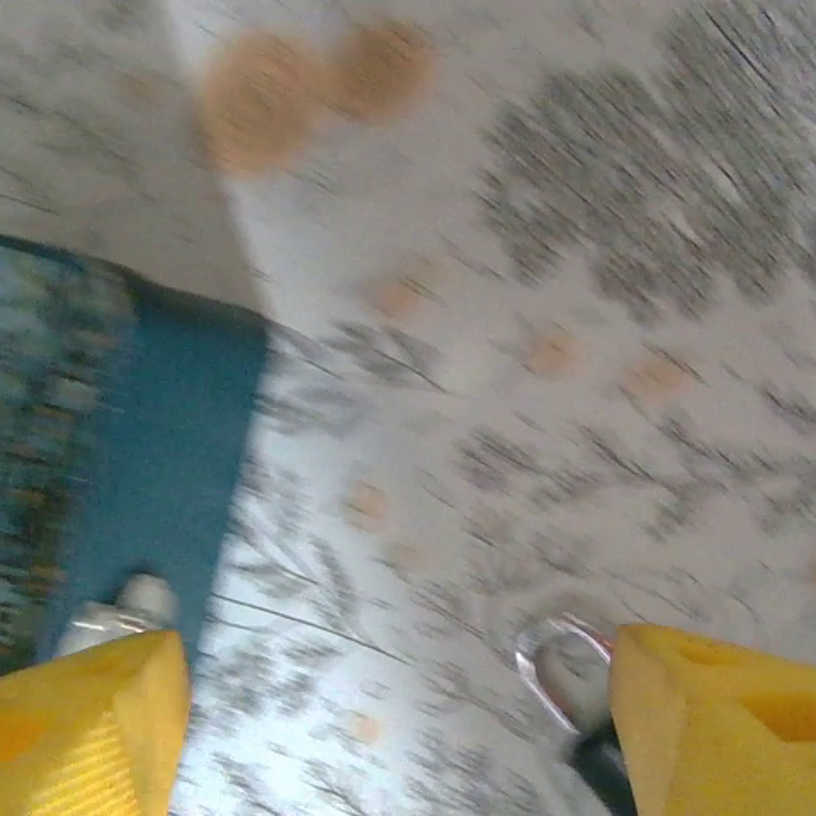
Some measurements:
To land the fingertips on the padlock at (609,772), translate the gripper 57 millimetres to the right, 89 millimetres down and 46 millimetres forward.
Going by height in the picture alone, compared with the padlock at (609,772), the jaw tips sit higher.
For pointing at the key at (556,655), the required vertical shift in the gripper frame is down.
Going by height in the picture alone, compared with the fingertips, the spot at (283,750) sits lower.
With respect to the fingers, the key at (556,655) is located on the right.
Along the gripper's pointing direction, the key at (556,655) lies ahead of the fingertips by 67 millimetres.
